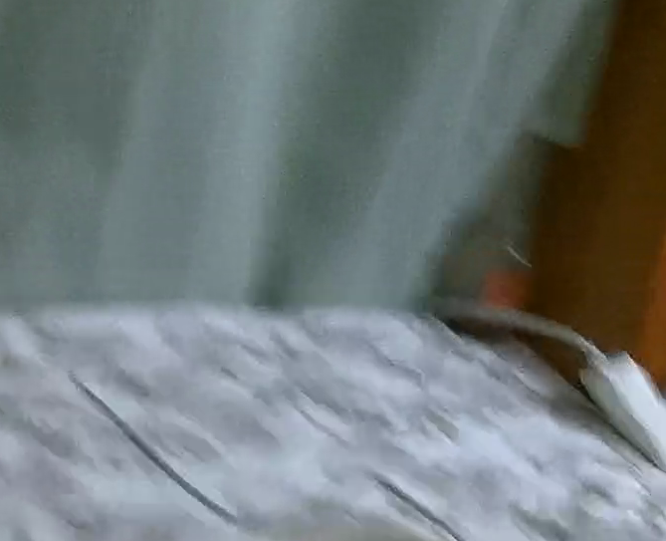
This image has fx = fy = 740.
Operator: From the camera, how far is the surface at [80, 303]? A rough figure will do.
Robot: About 55 cm.
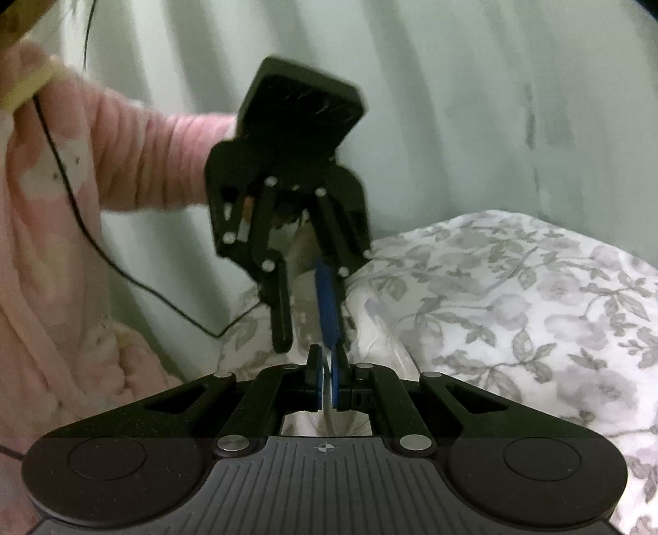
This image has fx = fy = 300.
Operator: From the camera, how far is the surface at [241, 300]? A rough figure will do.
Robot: About 48 cm.
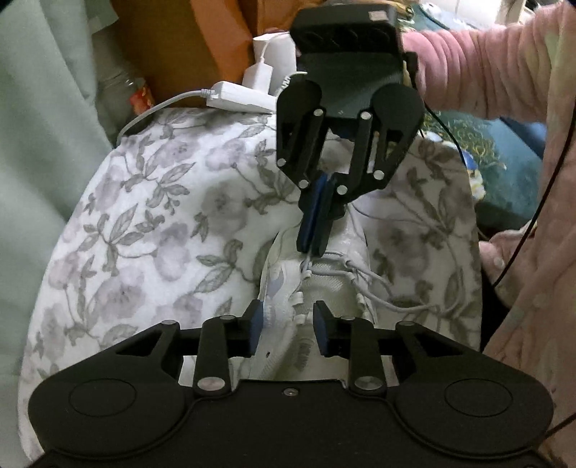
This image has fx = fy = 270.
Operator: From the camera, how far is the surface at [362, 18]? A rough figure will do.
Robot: About 14 cm.
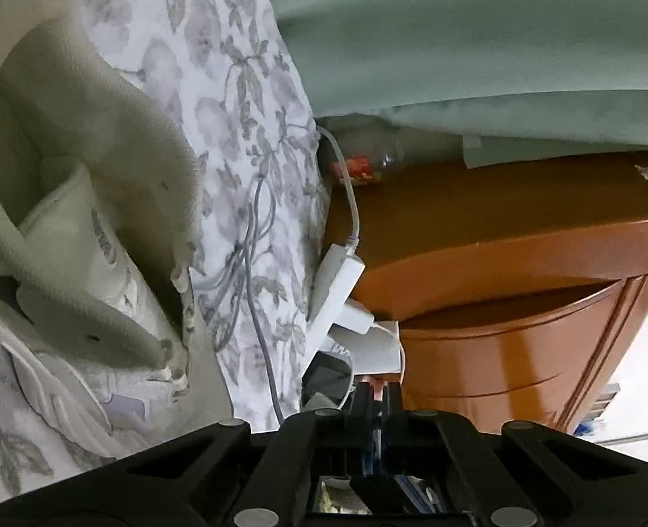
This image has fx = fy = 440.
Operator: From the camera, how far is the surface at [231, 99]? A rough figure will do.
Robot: About 37 cm.
